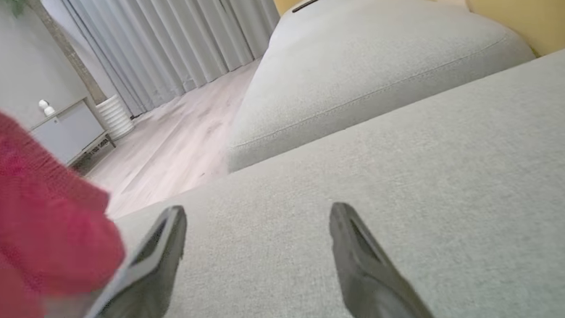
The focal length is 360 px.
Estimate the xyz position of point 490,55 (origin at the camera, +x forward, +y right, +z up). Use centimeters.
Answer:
(58.9, 32.1, 16.0)

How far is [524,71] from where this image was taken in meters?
0.377

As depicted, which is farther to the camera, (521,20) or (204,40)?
(204,40)

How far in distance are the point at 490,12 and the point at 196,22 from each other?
3.461 m

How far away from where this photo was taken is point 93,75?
3681mm

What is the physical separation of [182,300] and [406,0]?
40.85 inches

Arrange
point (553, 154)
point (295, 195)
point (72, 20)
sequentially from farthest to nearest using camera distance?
1. point (72, 20)
2. point (295, 195)
3. point (553, 154)

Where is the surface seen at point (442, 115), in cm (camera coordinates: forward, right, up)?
(35.3, 15.0, 4.0)

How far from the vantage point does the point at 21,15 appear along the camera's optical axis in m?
3.093

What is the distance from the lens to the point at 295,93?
27.95 inches

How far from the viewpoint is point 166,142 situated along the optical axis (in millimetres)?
2429

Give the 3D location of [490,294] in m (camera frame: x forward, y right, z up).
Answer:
(0.176, 0.101, -0.066)

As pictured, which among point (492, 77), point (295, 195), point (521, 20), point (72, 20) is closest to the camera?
point (295, 195)

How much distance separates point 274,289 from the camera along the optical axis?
23.2cm

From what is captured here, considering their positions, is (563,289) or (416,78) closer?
(563,289)

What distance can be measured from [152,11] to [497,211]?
4.099 m

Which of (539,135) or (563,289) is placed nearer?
(563,289)

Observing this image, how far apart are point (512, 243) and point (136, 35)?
422.0 cm

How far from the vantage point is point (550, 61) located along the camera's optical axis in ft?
1.233

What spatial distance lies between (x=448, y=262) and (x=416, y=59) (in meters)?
0.492

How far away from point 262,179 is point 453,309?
249 mm

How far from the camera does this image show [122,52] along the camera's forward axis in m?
3.895

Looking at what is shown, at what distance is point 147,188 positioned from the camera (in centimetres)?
176.5
